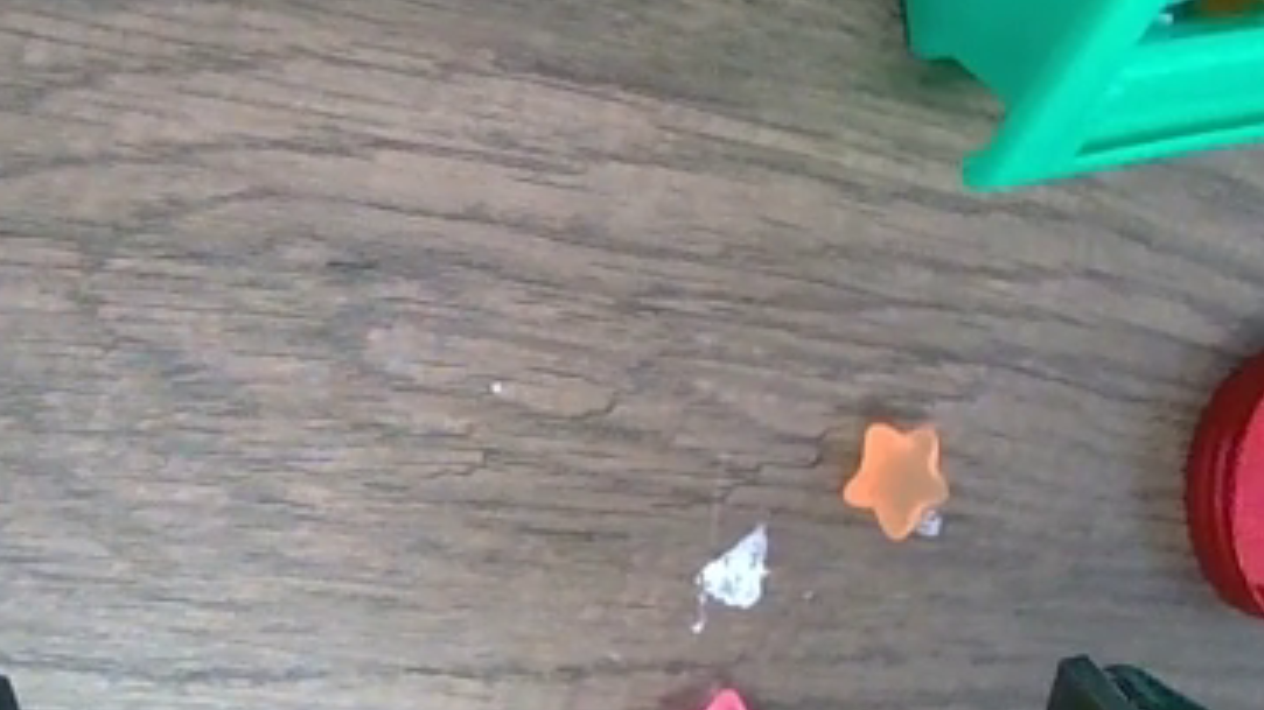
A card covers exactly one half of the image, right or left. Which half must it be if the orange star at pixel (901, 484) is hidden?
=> right
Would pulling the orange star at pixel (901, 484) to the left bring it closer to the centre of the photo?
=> yes
